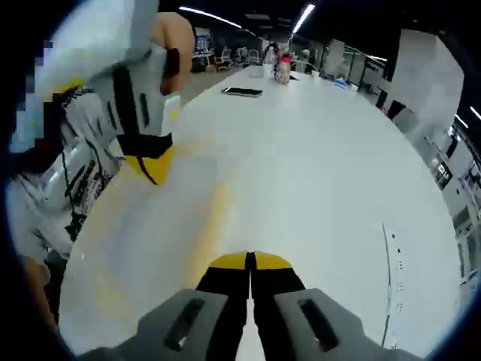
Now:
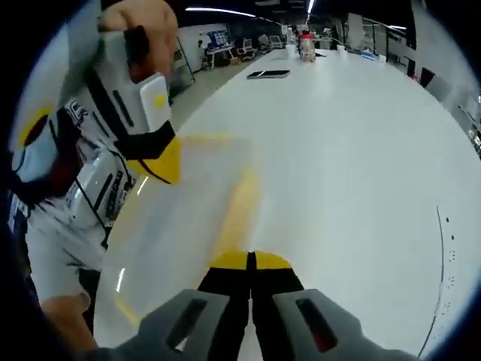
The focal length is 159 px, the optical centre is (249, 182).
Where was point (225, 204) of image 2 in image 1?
[201, 207]
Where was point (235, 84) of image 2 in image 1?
[211, 97]
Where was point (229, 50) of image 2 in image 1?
[207, 57]
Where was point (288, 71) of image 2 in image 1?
[261, 92]
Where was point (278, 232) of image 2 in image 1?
[249, 232]
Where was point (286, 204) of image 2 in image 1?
[255, 210]
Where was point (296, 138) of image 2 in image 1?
[264, 156]
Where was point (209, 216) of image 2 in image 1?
[187, 218]
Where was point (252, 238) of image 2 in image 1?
[227, 236]
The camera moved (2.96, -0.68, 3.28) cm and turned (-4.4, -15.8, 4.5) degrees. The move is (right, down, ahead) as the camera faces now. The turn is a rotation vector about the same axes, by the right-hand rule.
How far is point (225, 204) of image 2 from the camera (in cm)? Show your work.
Match in image 1: (201, 207)
Lens distortion: small
Without the rotation = (201, 207) rotated by (4.4, 15.8, -4.5) degrees = (248, 196)
Disparity in x = 248 − 225 = 23 px
Pixels from centre = 248 − 249 = -1 px
Depth = (focal length × move right − pixels from centre × move ahead) ÷ disparity = (159 × 2.96 − (-1) × 3.28) ÷ 23 = (470.64 − (-3.28)) ÷ 23 = 473.92 ÷ 23 = 20.6 cm
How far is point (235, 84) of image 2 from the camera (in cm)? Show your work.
Match in image 1: (211, 97)
Lens distortion: too large to triangulate
Estimated depth ≈ 52.0 cm
